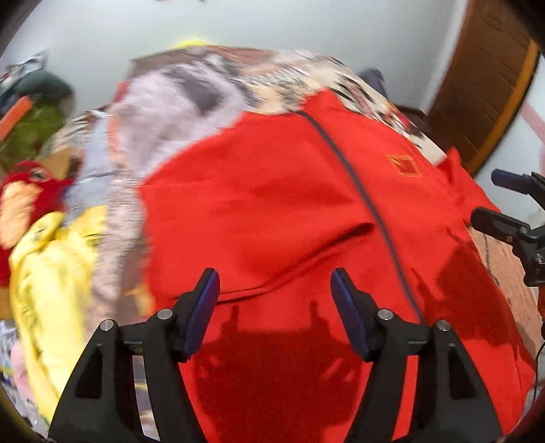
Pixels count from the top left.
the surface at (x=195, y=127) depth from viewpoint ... 36.2 cm.
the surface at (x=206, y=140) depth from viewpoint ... 31.1 cm.
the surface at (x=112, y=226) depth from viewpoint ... 26.1 cm.
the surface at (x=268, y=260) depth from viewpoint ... 21.2 cm.
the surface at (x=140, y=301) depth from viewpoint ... 19.8 cm.
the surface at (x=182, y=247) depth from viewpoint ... 22.4 cm.
